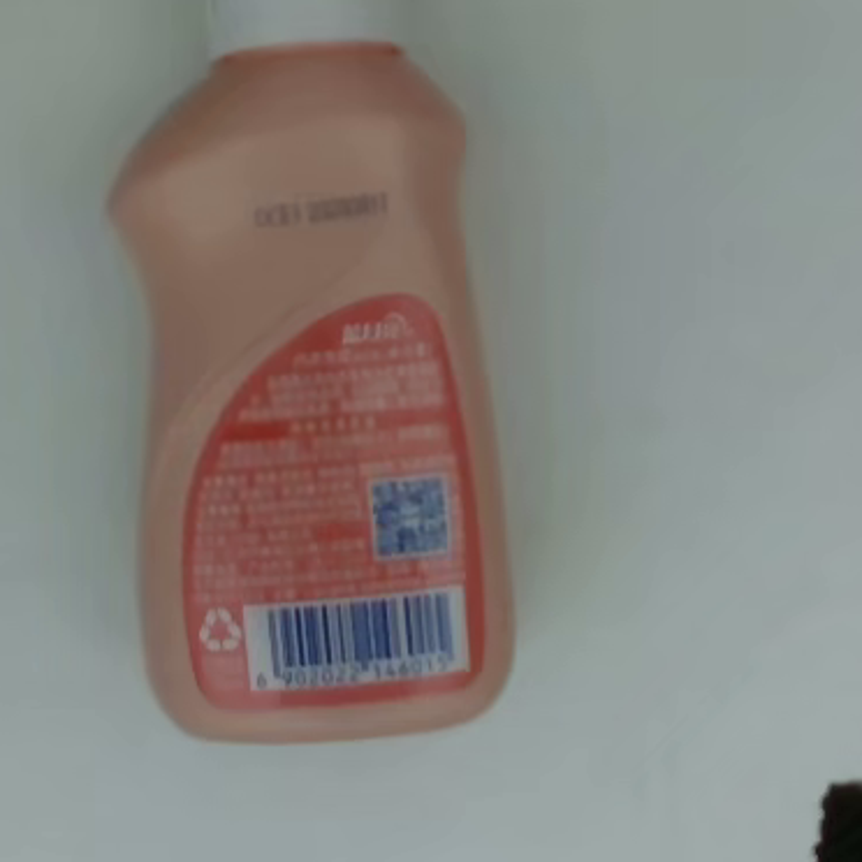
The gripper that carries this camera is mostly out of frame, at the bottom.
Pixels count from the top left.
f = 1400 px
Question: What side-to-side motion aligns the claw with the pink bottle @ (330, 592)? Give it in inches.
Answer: left: 0.1 inches

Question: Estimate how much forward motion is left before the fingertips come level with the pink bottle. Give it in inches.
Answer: about 2.7 inches

